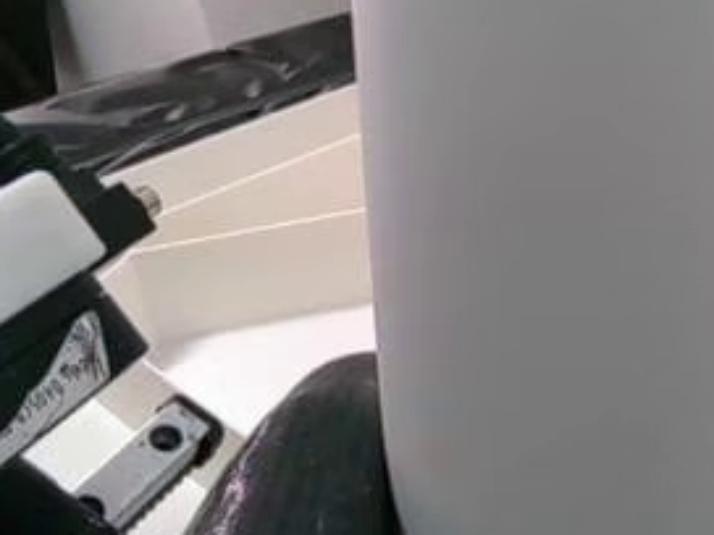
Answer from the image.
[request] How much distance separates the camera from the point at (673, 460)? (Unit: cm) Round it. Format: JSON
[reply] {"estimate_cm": 6}
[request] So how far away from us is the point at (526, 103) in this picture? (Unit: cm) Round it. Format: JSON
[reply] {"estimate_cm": 6}
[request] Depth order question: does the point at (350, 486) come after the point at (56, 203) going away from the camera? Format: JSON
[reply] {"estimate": false}
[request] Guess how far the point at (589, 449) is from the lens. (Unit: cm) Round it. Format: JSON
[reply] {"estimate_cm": 6}
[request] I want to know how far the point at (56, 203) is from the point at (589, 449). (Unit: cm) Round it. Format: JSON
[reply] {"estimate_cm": 10}
